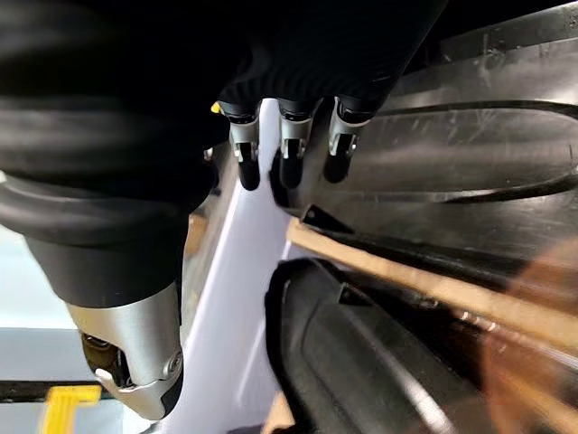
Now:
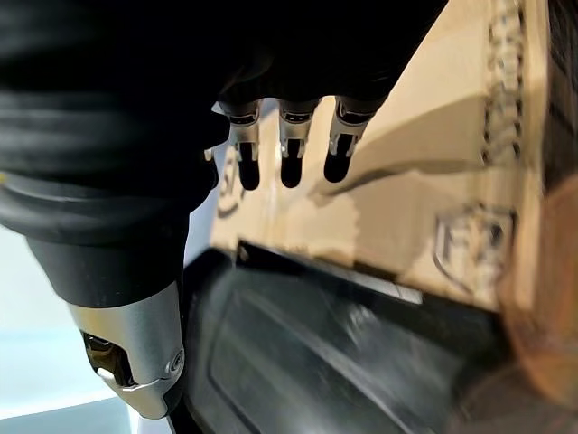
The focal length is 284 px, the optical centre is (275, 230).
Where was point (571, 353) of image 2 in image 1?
out of view
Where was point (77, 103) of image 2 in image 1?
on the gripper
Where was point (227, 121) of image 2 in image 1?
on the gripper
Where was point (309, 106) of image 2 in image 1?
on the gripper
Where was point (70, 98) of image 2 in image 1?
on the gripper
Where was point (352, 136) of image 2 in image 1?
on the gripper
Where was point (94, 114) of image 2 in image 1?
on the gripper
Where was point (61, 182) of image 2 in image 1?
on the gripper
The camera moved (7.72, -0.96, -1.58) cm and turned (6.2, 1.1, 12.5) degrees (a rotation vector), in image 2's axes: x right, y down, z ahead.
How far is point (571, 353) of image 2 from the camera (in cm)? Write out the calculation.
Same point in image 1: out of view, so can't triangulate
Depth by eye ≈ 12.4 cm
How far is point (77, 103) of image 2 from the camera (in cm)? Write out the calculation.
Same point in image 1: it moves with the camera, so can't triangulate
Depth by eye ≈ 4.3 cm
